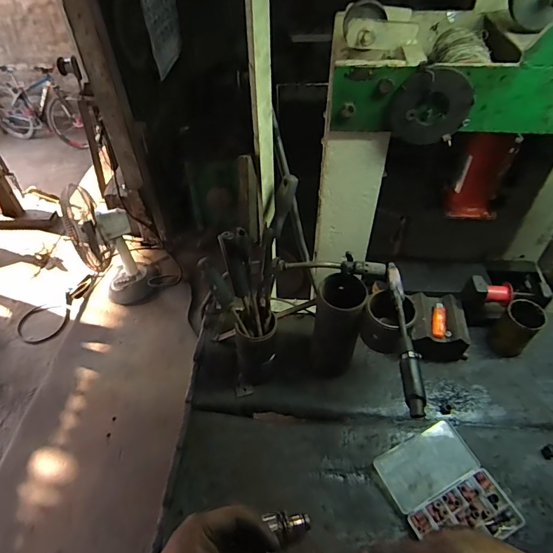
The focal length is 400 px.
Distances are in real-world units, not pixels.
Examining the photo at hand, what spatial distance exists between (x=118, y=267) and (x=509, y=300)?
2.033 m

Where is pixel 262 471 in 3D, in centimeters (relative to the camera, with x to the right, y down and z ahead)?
(-2.5, 36.0, 74.2)

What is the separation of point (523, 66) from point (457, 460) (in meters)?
0.704

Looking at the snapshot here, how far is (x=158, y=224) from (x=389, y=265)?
1.915m

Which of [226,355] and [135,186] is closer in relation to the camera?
[226,355]

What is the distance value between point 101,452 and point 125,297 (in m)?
0.821

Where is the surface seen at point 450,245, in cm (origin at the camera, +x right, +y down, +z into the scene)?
(78.0, -14.0, 180.8)

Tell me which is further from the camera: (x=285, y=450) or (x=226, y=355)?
(x=226, y=355)

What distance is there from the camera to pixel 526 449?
2.501ft

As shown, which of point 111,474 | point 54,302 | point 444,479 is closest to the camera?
point 444,479

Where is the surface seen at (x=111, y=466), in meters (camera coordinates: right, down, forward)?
(-0.654, 0.754, 1.600)

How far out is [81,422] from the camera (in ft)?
5.603

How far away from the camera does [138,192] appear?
7.552 ft

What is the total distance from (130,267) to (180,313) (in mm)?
394

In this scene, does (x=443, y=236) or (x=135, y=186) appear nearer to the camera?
(x=443, y=236)

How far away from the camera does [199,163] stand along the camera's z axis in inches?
93.64

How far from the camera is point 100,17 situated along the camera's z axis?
1586mm

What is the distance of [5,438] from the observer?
191.4 centimetres

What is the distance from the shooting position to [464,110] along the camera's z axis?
742 millimetres

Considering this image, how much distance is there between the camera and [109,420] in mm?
1721

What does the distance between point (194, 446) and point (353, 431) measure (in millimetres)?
311

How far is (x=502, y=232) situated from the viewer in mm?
1473

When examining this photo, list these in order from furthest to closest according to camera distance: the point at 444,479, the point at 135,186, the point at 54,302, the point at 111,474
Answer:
the point at 54,302 > the point at 135,186 > the point at 111,474 > the point at 444,479
